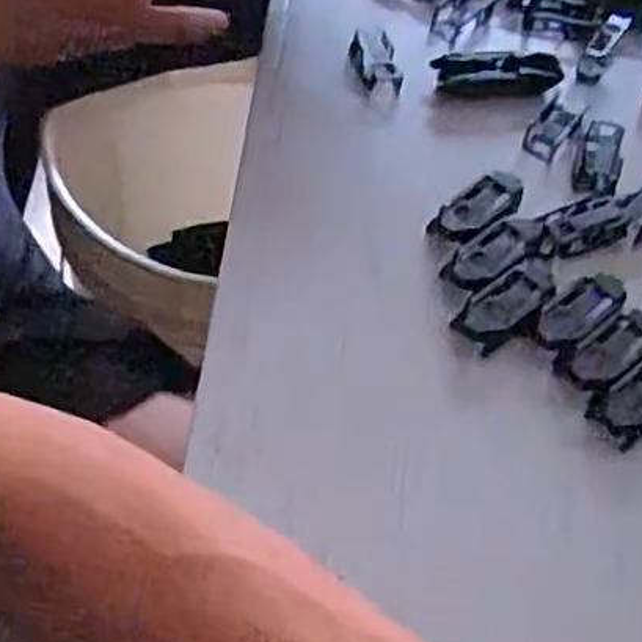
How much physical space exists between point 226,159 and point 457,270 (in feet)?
1.754

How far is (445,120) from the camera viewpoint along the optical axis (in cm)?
49.4

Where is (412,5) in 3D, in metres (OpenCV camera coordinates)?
(0.052, -0.181, 0.551)

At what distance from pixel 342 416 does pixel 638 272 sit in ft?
0.489

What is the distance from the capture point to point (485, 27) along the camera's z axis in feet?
1.800

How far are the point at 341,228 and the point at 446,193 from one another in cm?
5.3

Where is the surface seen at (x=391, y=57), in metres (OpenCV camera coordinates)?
(0.037, -0.141, 0.514)

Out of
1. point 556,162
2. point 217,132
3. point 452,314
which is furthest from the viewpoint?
point 217,132

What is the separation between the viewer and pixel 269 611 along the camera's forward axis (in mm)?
284

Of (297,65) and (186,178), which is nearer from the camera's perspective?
(297,65)

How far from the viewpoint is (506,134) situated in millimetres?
488

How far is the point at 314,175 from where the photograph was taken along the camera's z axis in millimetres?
483

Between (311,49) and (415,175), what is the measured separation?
4.15 inches

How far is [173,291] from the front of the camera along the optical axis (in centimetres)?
68.2

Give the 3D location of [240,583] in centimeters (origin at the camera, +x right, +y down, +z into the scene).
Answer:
(-2.3, 7.5, 28.4)

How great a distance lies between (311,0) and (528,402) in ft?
0.901

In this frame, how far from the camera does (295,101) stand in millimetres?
508

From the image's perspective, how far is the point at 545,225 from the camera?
1.490ft

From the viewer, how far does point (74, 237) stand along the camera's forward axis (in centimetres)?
69.8

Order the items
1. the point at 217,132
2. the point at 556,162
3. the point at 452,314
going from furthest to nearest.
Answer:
the point at 217,132
the point at 556,162
the point at 452,314

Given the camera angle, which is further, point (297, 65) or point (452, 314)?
point (297, 65)

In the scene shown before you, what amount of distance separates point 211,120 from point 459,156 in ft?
1.526
